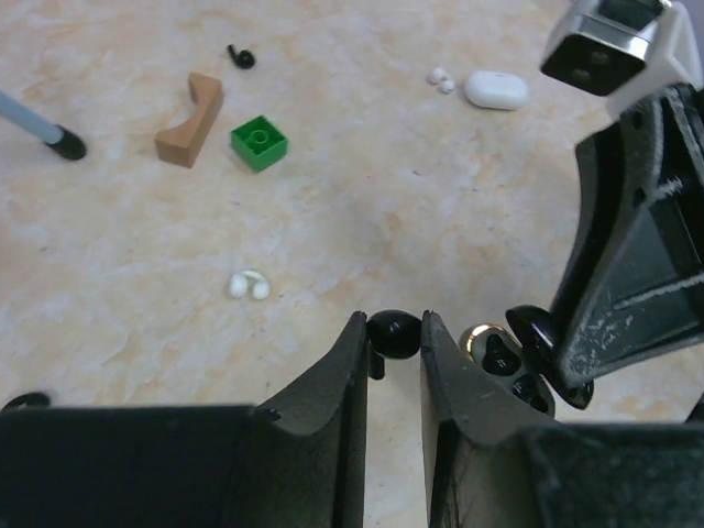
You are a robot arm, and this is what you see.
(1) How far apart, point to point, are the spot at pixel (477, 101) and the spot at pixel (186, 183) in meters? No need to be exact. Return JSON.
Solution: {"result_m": 0.29}
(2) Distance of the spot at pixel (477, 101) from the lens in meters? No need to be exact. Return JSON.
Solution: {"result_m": 0.47}
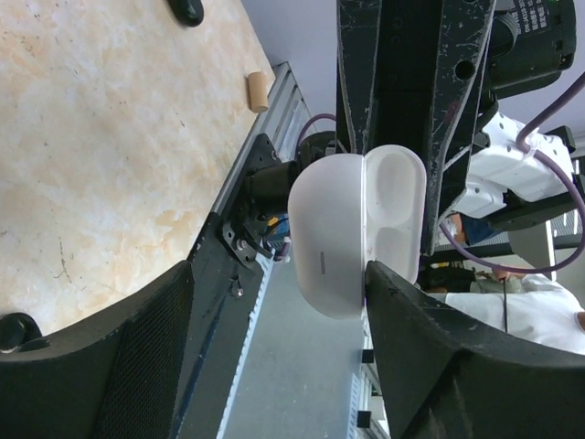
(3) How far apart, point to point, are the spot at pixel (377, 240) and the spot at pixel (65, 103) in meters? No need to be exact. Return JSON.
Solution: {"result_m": 0.26}
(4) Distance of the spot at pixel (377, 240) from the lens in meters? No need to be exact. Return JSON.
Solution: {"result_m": 0.14}
